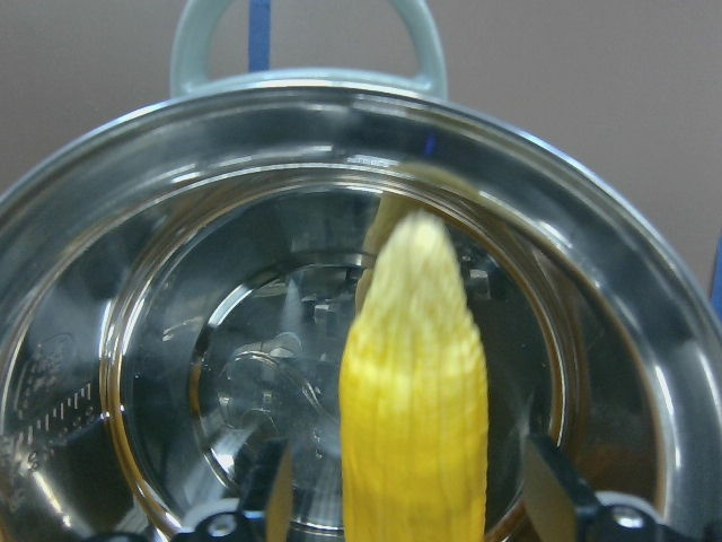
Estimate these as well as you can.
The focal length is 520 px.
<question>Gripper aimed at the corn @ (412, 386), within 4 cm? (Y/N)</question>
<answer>Y</answer>
